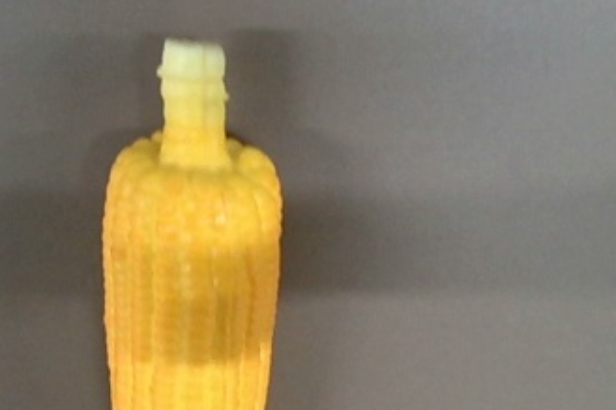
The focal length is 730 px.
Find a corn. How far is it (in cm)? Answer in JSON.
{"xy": [193, 203], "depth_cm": 19.5}
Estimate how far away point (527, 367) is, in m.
0.246
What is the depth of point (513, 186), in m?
0.222
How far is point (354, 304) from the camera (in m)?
0.243
